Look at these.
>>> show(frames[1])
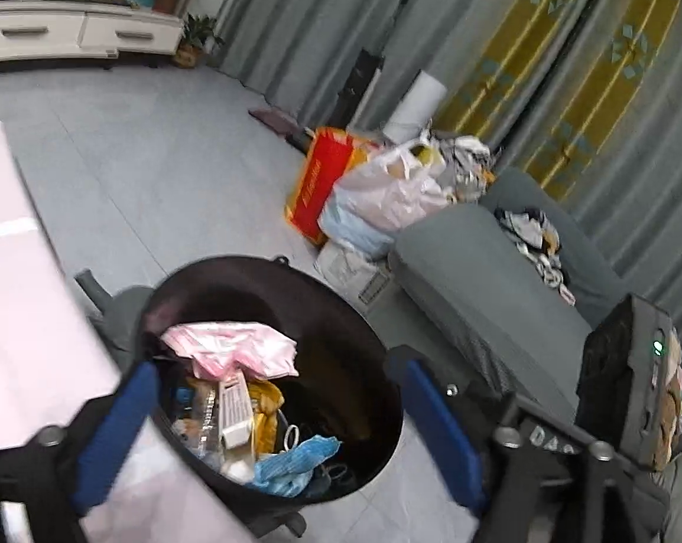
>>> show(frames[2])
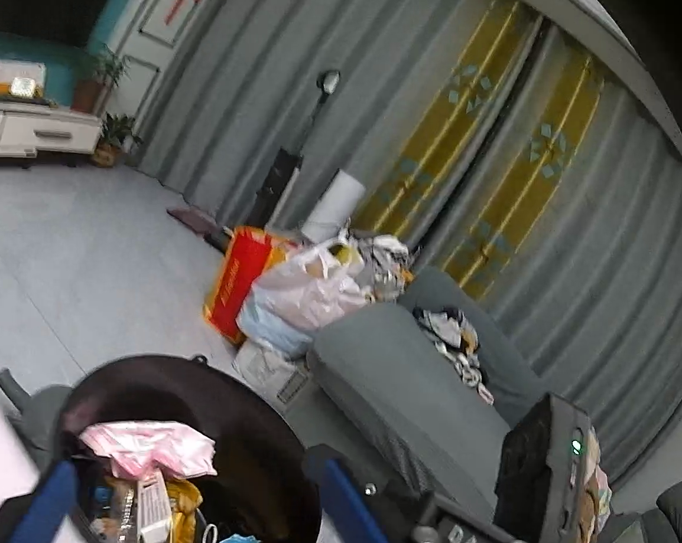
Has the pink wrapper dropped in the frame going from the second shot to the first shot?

no

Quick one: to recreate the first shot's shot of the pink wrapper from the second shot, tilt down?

yes

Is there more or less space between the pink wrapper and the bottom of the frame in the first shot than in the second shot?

more

